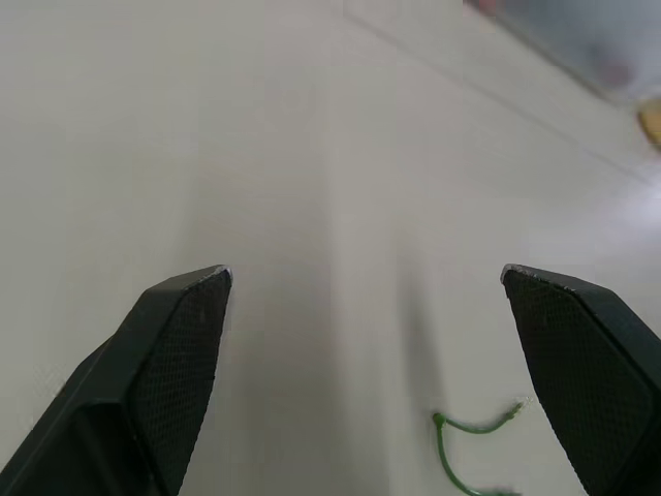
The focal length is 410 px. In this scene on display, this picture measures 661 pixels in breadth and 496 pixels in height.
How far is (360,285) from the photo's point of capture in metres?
0.146

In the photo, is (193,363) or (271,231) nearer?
(193,363)

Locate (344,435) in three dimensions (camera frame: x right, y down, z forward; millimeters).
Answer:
(4, 54, 118)

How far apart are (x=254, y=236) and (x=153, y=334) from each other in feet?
0.224

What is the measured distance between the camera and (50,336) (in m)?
0.089

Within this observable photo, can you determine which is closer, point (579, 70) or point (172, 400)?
point (172, 400)

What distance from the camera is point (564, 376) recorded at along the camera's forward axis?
0.243 feet

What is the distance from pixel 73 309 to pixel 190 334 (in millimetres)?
39

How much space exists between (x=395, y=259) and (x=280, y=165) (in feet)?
0.186

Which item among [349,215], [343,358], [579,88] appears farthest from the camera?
[579,88]

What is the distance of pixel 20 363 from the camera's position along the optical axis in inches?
3.31

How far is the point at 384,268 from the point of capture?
155mm

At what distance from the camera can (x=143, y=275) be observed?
0.348ft

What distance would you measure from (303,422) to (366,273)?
0.191 ft

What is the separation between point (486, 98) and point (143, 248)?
24.8cm

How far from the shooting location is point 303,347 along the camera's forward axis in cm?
12.2

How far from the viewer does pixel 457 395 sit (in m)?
0.147

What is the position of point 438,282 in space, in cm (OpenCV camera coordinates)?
(4.4, 1.3, 16.6)

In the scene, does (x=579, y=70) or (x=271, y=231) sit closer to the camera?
(x=271, y=231)

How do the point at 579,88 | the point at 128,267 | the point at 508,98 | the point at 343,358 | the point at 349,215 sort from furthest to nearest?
the point at 579,88 > the point at 508,98 > the point at 349,215 > the point at 343,358 > the point at 128,267

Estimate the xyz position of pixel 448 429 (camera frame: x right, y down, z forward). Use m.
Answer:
(0.040, 0.062, 0.139)

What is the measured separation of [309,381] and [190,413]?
4.9 centimetres

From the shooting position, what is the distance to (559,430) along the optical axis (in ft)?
0.247
